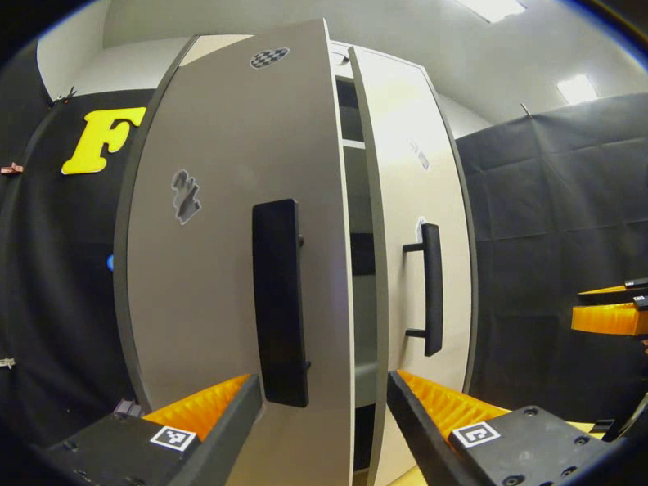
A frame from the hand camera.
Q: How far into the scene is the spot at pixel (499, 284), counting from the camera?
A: 104.6cm.
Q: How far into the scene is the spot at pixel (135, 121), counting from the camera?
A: 64.0cm.
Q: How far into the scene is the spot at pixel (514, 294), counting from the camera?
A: 97.1cm.
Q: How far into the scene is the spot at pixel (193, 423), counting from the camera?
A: 7.4cm.
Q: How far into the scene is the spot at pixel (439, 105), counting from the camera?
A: 47.0cm.
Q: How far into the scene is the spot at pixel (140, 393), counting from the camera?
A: 20.9cm.
